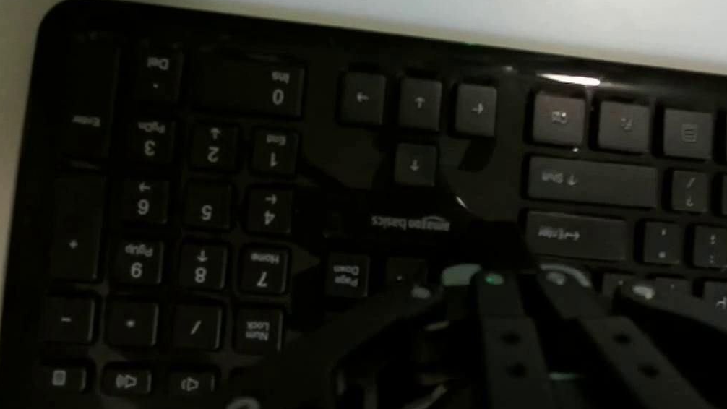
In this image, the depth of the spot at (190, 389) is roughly 0.169 m.
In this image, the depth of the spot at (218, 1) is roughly 0.185 m.
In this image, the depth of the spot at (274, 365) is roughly 0.098 m.
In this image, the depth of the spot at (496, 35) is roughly 0.190 m.
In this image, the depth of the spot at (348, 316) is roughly 0.112 m.
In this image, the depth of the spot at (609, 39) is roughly 0.192 m.
